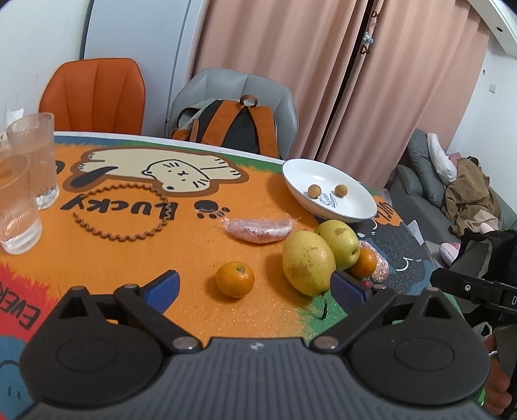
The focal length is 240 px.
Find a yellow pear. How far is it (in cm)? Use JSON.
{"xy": [307, 267], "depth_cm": 24.6}
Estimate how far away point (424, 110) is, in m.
1.557
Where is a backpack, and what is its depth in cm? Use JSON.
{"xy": [239, 126], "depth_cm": 75.3}
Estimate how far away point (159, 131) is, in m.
1.017
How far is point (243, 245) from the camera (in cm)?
31.2
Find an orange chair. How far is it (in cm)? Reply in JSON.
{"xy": [94, 97], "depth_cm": 75.1}
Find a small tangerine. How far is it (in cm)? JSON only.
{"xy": [235, 279], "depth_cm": 22.8}
